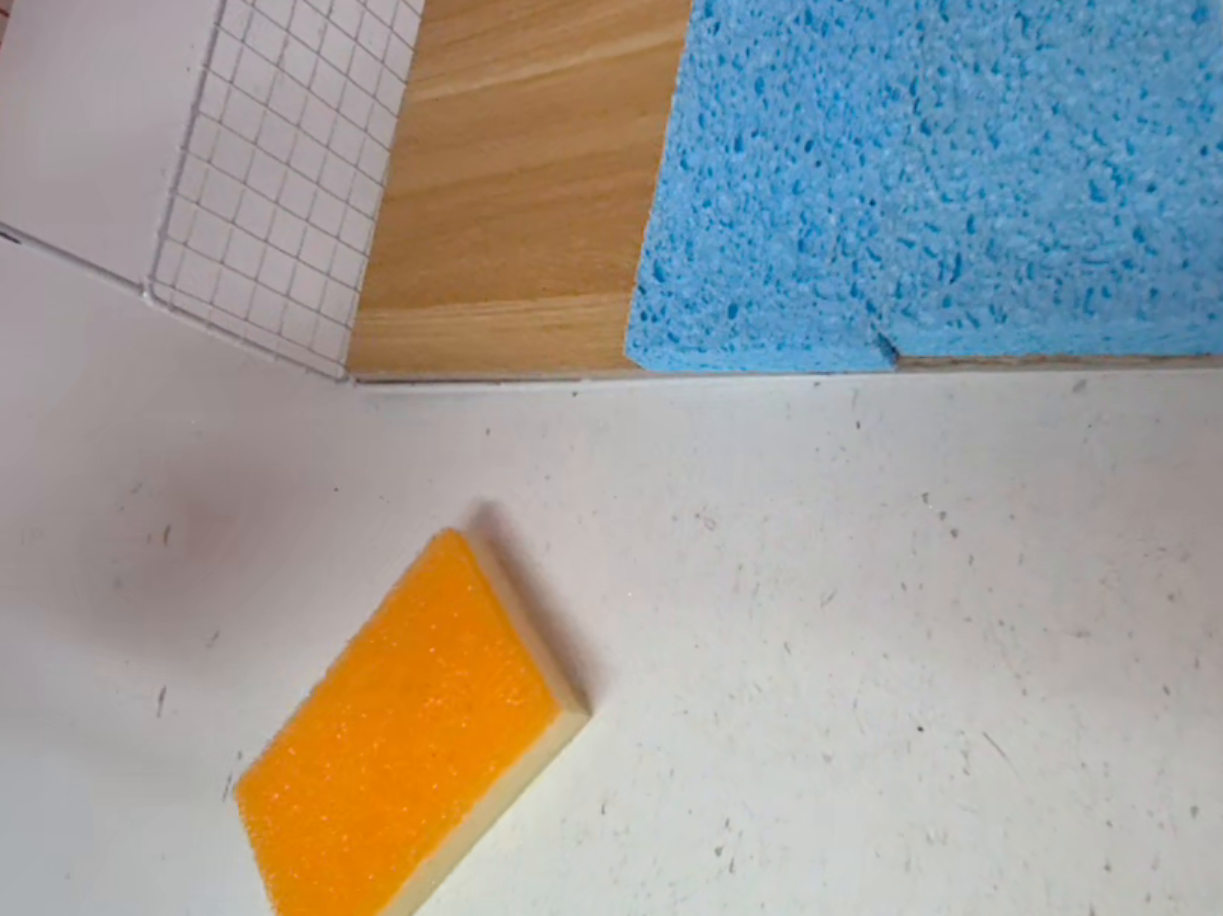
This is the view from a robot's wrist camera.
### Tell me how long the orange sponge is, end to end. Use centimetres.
12.0 cm

